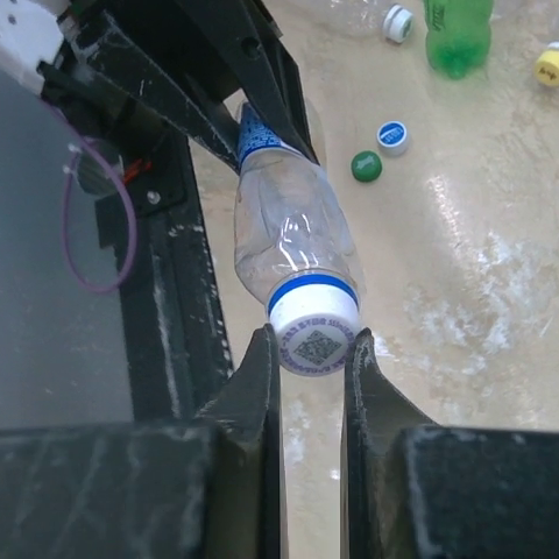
Suppose the image is mirrored across its horizontal midline. Is the green cap @ (366, 165) then left or right of centre?
Options: right | left
Answer: right
If we want the yellow cap @ (552, 66) and the green cap @ (366, 165) less likely to touch, which way should the yellow cap @ (552, 66) be nudged sideways in the picture, left or right?
Options: right | left
Answer: right
If a laser pointer held at the yellow cap @ (552, 66) put its dot on the bottle @ (296, 255), in which direction across the image was it shining, left or right?
Options: right | left
Answer: left
